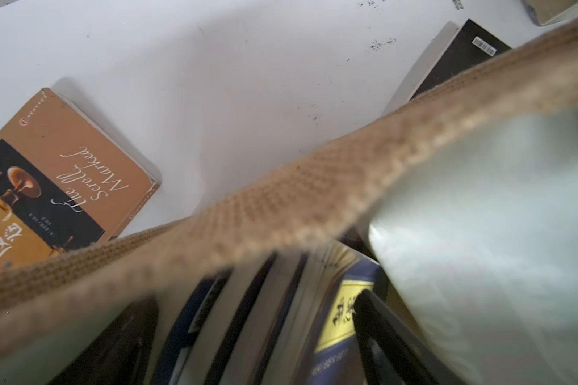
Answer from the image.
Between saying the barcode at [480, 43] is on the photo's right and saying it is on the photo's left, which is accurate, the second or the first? The first
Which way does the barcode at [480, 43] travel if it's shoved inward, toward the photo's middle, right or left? Left
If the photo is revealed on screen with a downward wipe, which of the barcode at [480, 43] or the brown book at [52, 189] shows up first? The barcode
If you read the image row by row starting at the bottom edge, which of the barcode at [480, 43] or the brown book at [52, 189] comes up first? The brown book
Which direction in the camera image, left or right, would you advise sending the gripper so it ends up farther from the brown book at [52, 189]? Right
